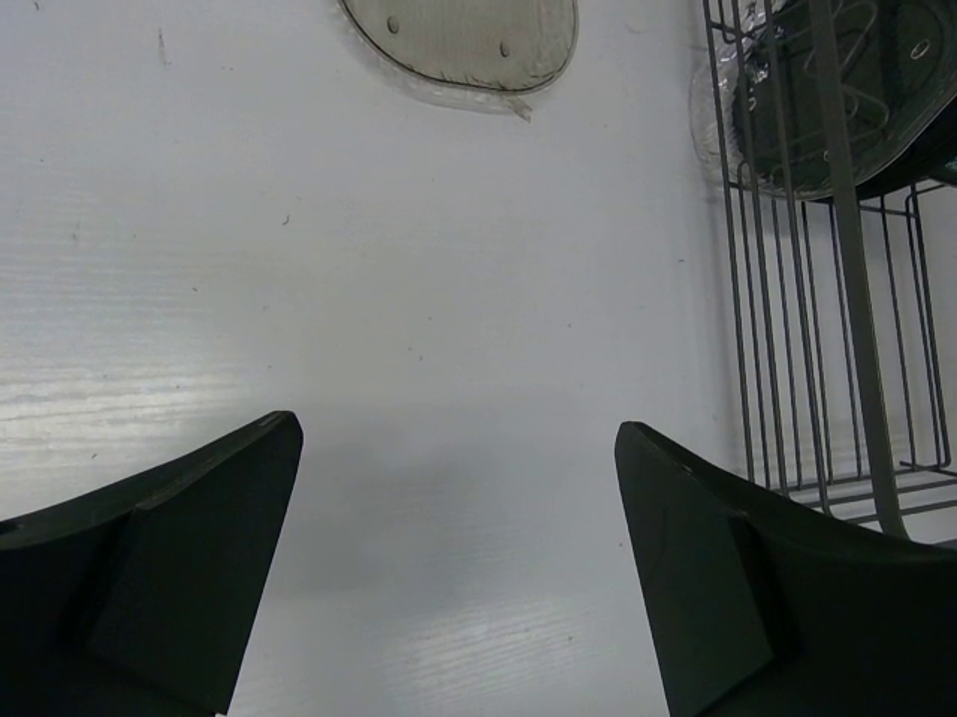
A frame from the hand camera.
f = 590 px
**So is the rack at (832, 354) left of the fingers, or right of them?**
Right.

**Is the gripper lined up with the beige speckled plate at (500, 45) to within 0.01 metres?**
No.

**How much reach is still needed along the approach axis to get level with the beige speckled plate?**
0.266 metres.

